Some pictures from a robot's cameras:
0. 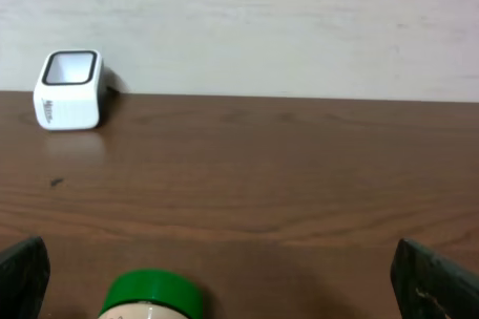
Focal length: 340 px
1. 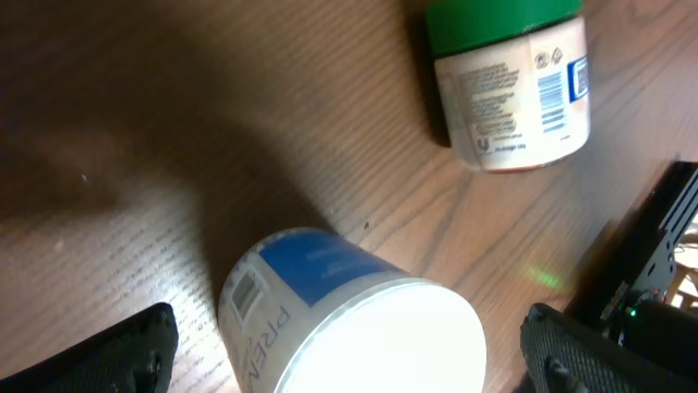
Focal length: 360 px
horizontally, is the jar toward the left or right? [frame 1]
right
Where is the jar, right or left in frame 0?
left
